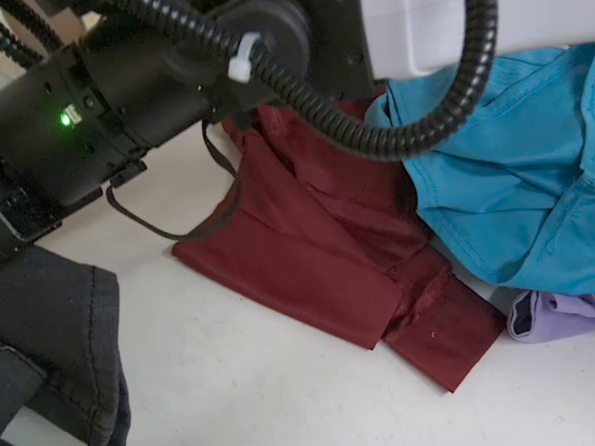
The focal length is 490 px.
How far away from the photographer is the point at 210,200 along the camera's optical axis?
0.469 meters

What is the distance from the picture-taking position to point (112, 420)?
0.292 metres

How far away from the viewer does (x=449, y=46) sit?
18.4 centimetres

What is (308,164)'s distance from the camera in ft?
1.562

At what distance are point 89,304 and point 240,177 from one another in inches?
9.13

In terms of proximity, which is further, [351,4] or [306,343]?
[306,343]

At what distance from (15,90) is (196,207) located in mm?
245

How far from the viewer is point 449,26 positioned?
179mm

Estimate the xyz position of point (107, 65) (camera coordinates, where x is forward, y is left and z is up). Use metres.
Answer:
(0.211, 0.074, 0.057)

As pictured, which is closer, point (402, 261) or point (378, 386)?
point (378, 386)

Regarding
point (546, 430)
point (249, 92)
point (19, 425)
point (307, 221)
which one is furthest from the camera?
point (307, 221)

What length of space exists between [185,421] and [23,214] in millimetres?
168

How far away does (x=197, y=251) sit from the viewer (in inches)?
16.58

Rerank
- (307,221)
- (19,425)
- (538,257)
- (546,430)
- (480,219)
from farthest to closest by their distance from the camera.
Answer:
(307,221), (480,219), (538,257), (546,430), (19,425)

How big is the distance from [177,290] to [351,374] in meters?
0.151

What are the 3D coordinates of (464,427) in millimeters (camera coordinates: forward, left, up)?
(338, -123, -140)

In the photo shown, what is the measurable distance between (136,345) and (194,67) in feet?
0.746

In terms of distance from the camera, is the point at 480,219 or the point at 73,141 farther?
the point at 480,219

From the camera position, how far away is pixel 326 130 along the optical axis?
16.5 centimetres

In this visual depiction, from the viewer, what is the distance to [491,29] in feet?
0.501

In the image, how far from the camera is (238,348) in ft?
1.201

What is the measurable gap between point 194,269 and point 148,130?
0.204 meters

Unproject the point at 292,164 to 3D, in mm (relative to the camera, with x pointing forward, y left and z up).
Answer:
(487, 2, 51)
